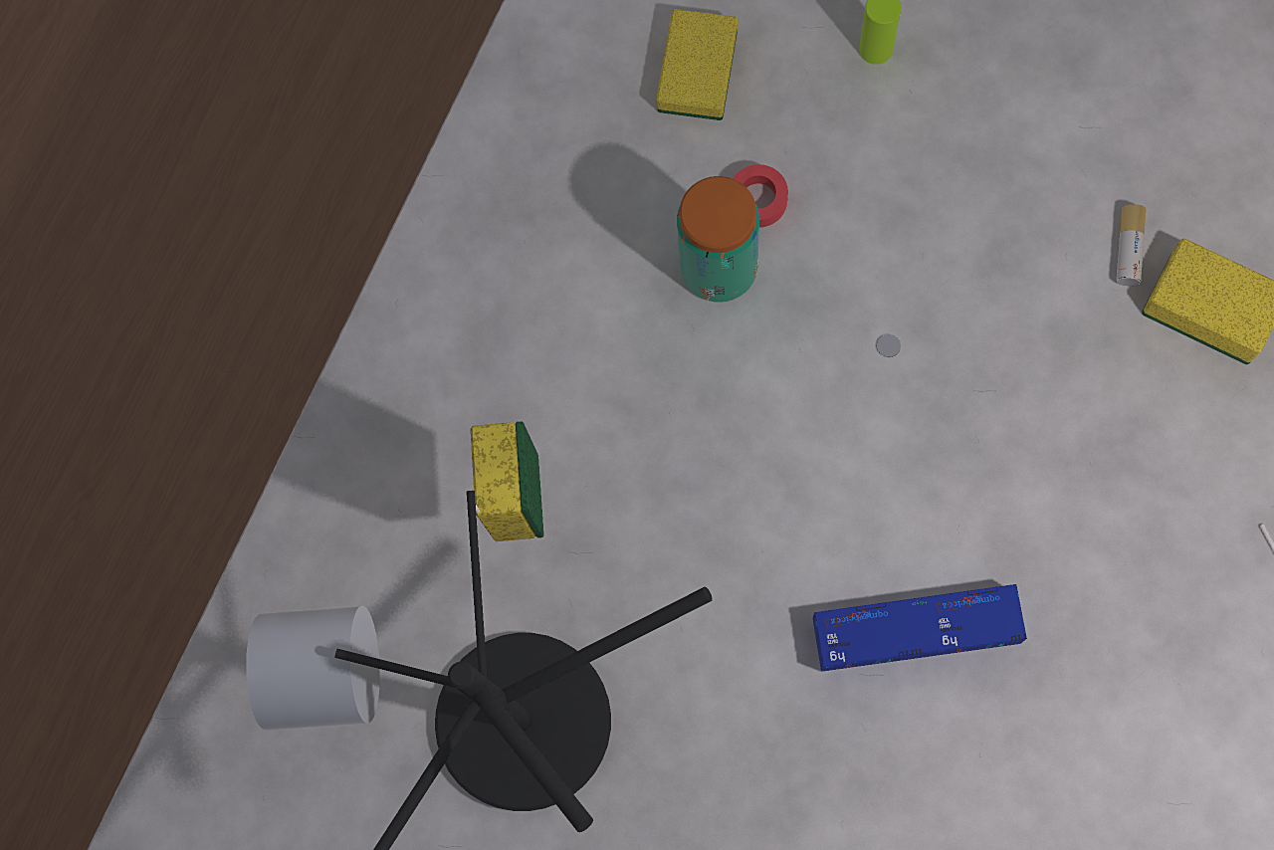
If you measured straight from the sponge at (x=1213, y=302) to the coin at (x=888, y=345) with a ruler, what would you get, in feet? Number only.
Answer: 0.9
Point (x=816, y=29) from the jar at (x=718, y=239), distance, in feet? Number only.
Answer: 1.0
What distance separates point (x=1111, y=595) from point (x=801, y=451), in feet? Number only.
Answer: 0.9
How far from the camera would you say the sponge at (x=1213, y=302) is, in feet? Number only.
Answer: 4.9
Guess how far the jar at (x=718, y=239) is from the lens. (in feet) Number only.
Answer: 4.7
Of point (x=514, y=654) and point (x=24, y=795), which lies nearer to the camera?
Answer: point (x=514, y=654)
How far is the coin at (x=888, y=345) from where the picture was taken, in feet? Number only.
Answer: 5.0
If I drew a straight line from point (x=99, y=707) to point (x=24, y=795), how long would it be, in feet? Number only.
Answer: 0.5
